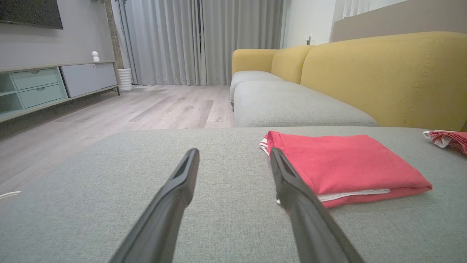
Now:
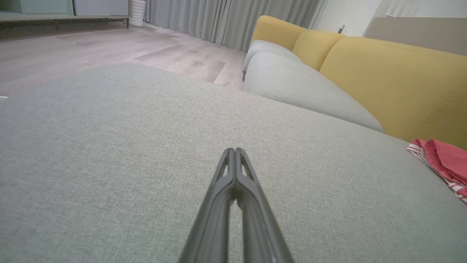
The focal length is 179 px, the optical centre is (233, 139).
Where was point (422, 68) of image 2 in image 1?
[390, 55]
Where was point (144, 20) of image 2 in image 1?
[133, 84]
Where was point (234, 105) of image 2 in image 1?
[217, 147]
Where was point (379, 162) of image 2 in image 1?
hidden
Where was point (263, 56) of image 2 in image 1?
[244, 86]
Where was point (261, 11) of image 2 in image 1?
[233, 46]
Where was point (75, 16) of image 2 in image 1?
[69, 98]
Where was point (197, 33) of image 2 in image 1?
[182, 81]
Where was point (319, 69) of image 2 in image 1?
[299, 82]
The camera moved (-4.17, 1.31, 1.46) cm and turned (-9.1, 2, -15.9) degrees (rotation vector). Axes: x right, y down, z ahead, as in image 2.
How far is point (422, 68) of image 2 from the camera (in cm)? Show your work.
In image 1: (390, 55)
Lens distortion: too large to triangulate
Depth ≈ 66.6 cm
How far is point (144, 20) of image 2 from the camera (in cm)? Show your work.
In image 1: (133, 84)
Lens distortion: small
With the camera's turn undone = (133, 84) rotated by (9.1, -2, 15.9) degrees = (141, 20)
Parallax in x = 141 - 144 = -3 px, too small to triangulate
Depth ≈ 325.4 cm
